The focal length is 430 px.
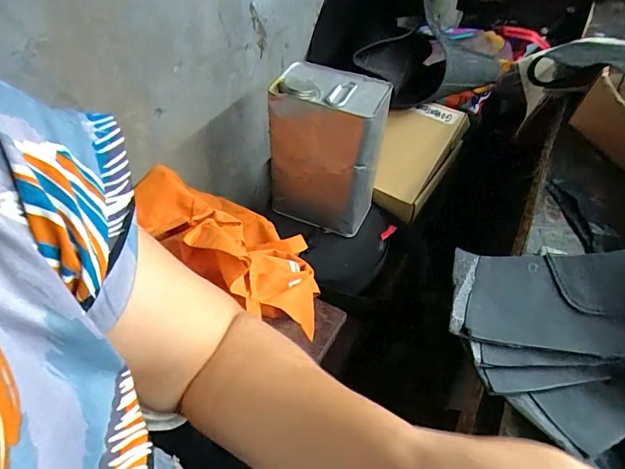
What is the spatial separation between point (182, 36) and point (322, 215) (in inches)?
12.69

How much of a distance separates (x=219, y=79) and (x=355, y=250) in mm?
340

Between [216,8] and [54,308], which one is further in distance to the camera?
[216,8]

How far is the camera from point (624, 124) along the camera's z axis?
1.642 feet

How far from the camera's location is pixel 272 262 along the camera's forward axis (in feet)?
1.69

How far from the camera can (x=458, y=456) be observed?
0.15 metres

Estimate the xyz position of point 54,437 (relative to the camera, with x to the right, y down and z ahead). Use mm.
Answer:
(-103, 81, 170)

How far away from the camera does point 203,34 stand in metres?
0.56

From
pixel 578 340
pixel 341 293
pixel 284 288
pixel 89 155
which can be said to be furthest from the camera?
pixel 341 293

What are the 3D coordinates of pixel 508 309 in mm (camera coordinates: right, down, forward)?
(149, 57, 323)

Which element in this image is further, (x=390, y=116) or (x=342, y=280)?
(x=390, y=116)

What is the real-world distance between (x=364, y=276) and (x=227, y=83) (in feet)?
1.22

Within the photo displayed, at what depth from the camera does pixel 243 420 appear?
0.804ft

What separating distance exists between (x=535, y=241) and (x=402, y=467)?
35.8cm

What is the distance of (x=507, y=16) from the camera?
1.08m

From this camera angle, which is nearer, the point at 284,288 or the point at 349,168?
the point at 284,288

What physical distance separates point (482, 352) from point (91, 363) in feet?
0.84

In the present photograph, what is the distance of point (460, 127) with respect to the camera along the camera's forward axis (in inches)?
29.42

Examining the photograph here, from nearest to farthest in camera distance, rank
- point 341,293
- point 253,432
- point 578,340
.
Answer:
point 253,432
point 578,340
point 341,293

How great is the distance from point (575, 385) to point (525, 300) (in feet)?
0.22

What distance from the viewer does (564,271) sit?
33.5 cm

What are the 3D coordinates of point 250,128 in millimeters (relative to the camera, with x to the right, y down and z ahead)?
(-110, -189, 755)

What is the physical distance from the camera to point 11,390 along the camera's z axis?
15.3cm
